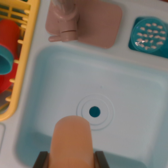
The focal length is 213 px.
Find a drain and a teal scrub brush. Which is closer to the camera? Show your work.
Drain: at (95, 112), depth ≈ 34.0 cm
Teal scrub brush: at (149, 34), depth ≈ 25.7 cm
Depths: 25.7 < 34.0
Closer: teal scrub brush
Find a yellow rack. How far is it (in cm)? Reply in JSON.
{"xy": [24, 69], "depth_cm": 26.9}
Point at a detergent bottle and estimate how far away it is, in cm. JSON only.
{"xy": [71, 143], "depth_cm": 14.3}
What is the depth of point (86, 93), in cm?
33.7
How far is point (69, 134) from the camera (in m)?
0.153
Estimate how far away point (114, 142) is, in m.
0.343
